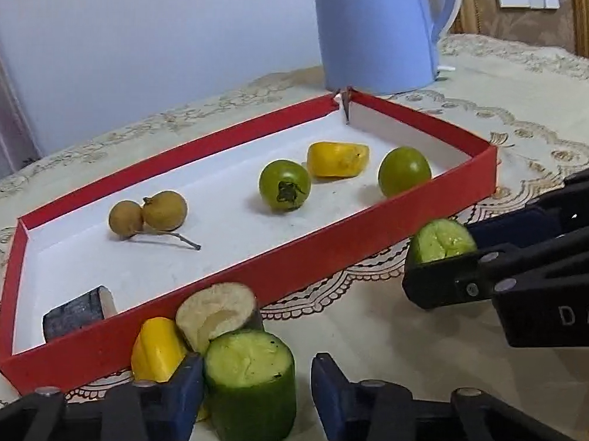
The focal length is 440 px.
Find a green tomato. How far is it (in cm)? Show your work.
Position in the image: (283, 181)
Edges: (259, 185), (310, 185)
Apparent size = 310 − 259 = 51 px
True size ≈ 3.3 cm
Depth = focal length × true size / apparent size = 440 × 3.3 / 51 = 28.5 cm
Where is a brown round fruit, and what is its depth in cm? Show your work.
Position in the image: (165, 210)
Edges: (142, 211), (187, 211)
Apparent size = 187 − 142 = 45 px
True size ≈ 3.2 cm
Depth = focal length × true size / apparent size = 440 × 3.2 / 45 = 31.3 cm
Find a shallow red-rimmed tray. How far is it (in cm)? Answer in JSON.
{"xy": [64, 250], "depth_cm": 32.5}
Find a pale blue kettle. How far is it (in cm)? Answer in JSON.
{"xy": [377, 28], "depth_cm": 45.6}
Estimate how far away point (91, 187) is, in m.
0.343
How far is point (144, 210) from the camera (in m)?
0.297
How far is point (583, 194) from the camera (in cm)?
14.3
